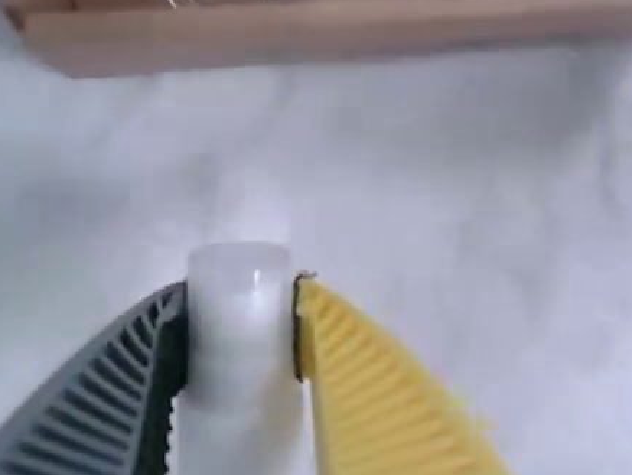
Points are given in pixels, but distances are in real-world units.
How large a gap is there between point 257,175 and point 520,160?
0.07m

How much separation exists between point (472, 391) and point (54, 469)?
130 mm

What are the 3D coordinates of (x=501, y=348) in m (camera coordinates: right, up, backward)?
(0.051, -0.031, -0.187)

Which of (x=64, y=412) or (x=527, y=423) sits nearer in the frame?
(x=64, y=412)

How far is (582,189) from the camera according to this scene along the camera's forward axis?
7.20 inches

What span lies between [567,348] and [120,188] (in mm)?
132

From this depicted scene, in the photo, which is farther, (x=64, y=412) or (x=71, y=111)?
(x=71, y=111)

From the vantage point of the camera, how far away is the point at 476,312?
0.19 m

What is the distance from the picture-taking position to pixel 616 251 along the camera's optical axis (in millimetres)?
187

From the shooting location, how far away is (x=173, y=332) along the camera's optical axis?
0.12 meters

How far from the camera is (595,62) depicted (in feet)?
0.58

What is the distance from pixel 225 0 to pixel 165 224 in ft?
0.20

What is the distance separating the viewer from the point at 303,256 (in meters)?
0.18

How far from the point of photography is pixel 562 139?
180 mm

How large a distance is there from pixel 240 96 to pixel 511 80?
0.07 metres

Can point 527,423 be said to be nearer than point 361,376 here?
No

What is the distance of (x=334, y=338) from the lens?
116 mm

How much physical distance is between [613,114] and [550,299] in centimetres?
5.3

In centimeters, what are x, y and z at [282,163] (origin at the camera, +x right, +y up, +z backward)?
(-0.9, 2.0, -17.7)

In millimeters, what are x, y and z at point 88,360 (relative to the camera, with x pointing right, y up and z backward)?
(-37, -20, -105)

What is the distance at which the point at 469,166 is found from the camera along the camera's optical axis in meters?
0.18
